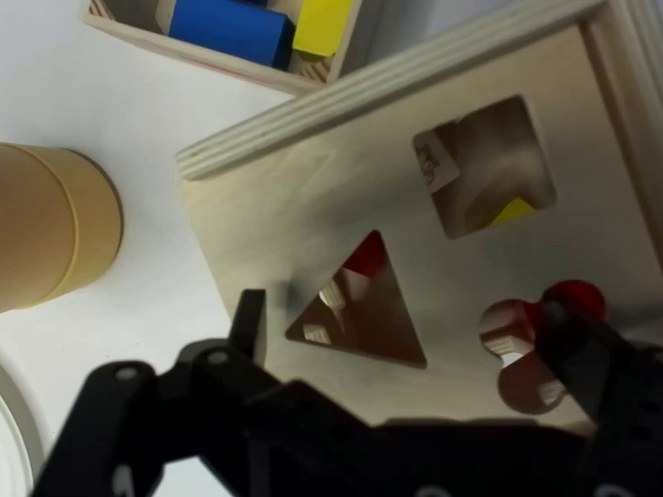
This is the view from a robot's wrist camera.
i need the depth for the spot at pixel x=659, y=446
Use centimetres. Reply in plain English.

The estimated depth of the spot at pixel x=659, y=446 from the camera is 8.4 cm.

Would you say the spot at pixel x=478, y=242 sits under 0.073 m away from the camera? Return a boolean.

False

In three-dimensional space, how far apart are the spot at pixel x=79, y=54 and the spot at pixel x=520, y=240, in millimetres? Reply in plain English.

The vector from the spot at pixel x=79, y=54 to the spot at pixel x=520, y=240 has a length of 287 mm.

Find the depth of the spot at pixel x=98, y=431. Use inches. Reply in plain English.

In camera coordinates, the spot at pixel x=98, y=431 has a depth of 3.5 in.

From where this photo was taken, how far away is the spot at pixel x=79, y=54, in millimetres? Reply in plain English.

The depth of the spot at pixel x=79, y=54 is 308 mm.

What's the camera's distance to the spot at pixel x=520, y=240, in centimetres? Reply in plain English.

From the lens, the spot at pixel x=520, y=240 is about 16.0 cm away.

